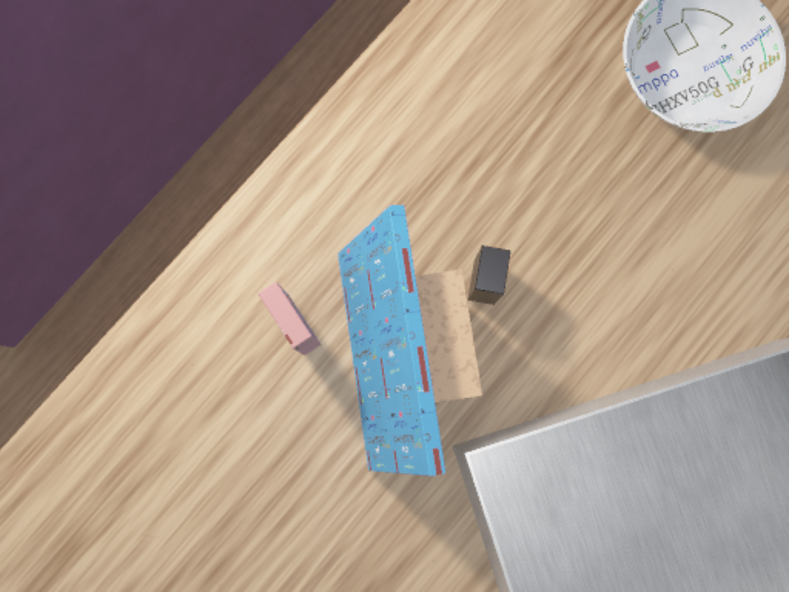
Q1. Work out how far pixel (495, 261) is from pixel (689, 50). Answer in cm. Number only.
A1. 26.3

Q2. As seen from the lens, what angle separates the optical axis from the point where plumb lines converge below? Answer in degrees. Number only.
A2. 8

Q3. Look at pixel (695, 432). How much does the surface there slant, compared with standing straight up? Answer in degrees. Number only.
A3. 90

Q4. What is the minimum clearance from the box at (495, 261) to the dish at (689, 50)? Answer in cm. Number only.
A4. 16.3

